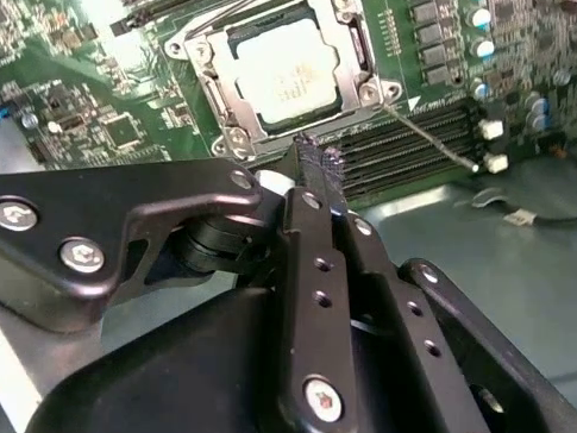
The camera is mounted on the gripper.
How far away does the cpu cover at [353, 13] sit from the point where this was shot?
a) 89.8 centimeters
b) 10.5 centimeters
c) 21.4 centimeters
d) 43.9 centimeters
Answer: c)
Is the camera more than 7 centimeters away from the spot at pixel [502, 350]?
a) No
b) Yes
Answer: b)
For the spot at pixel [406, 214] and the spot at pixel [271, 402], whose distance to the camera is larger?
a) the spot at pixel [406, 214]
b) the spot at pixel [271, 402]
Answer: a)
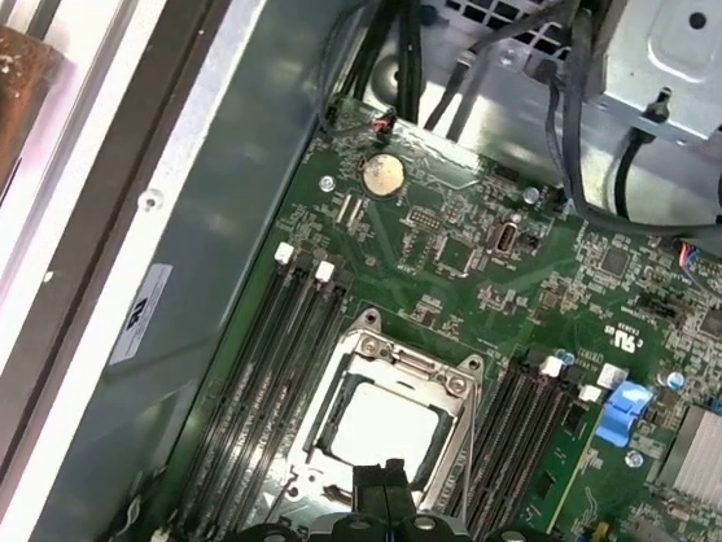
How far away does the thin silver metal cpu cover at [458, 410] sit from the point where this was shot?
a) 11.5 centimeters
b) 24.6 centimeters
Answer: b)
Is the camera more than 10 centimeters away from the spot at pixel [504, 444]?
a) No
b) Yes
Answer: b)
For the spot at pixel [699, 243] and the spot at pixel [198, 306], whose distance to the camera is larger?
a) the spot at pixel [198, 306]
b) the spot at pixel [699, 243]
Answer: b)
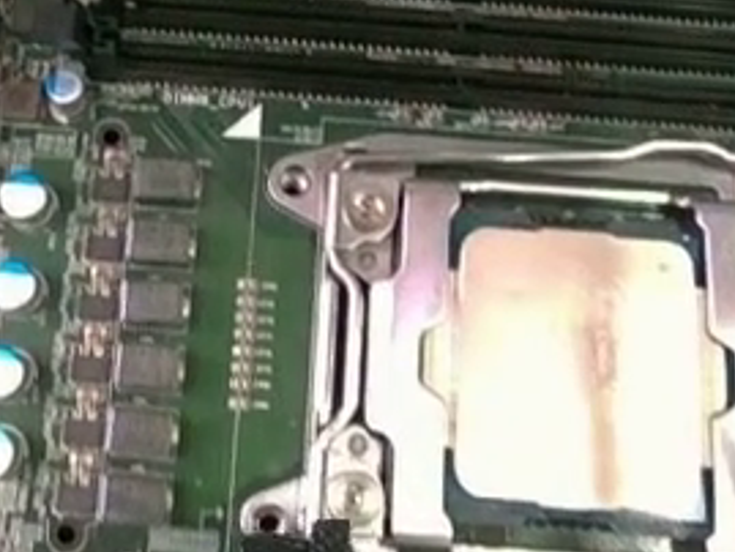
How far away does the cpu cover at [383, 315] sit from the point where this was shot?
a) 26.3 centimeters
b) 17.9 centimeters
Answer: b)
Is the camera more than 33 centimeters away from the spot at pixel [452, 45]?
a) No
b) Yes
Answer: a)
